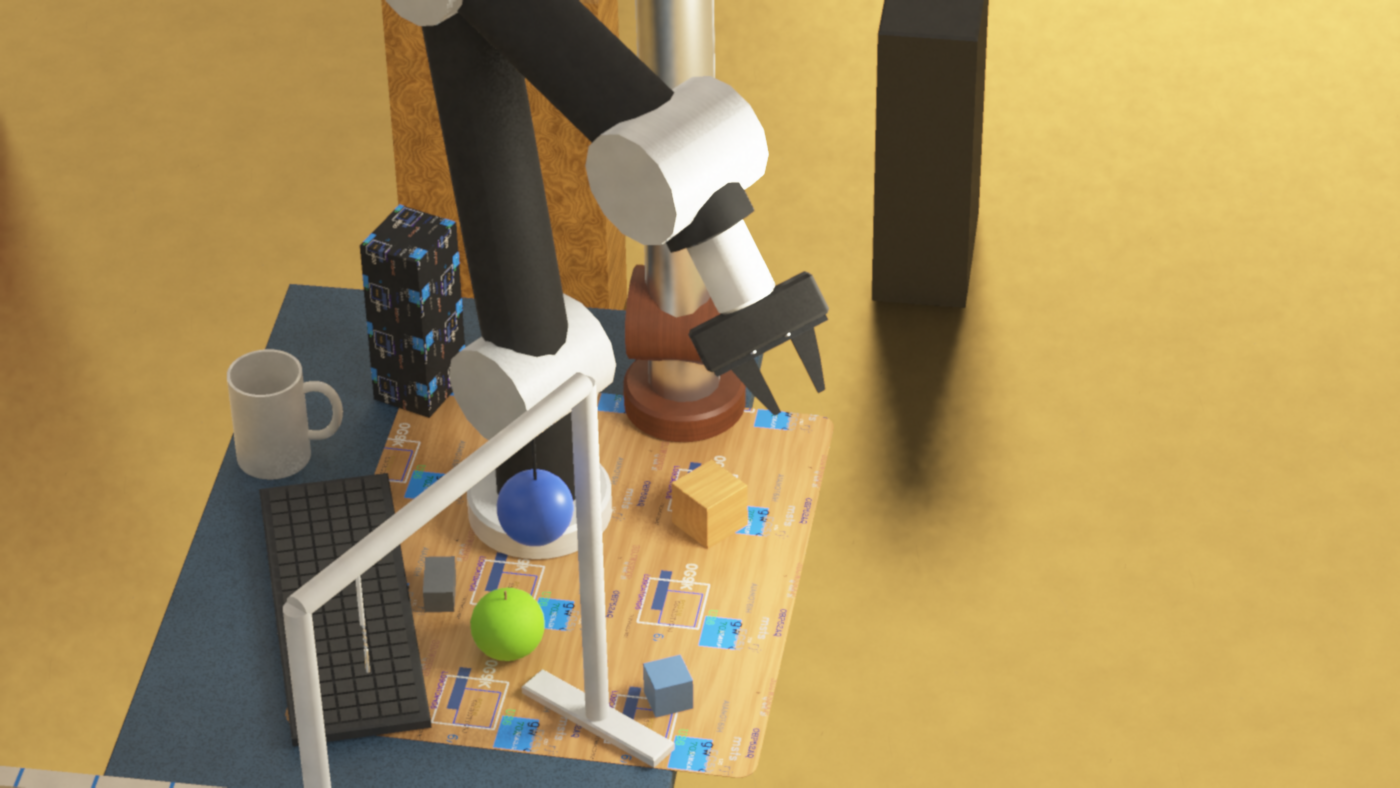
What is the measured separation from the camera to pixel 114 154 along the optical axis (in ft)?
17.59

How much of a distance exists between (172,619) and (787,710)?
3.897 ft

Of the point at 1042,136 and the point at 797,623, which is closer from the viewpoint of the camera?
the point at 797,623

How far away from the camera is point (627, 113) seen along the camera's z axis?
3.09 meters

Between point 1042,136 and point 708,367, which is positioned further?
point 1042,136

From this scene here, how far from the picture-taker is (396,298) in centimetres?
357.3

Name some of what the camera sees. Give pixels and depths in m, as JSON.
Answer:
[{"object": "mug", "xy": [274, 413], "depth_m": 3.534}, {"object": "box", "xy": [412, 308], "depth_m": 3.570}]

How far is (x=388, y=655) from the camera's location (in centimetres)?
336.1

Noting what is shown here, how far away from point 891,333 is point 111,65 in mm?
1375

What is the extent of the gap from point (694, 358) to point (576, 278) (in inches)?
52.39

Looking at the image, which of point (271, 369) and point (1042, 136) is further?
point (1042, 136)

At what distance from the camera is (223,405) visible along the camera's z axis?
490.1 centimetres

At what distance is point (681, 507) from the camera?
3.50 metres

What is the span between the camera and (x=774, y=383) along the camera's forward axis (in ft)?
16.15

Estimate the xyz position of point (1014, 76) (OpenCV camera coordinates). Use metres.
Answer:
(0.487, -0.491, 5.492)

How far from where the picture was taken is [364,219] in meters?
5.23

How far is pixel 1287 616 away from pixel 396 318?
1474mm

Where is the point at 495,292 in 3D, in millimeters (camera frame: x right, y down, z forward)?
(-192, -95, 3330)
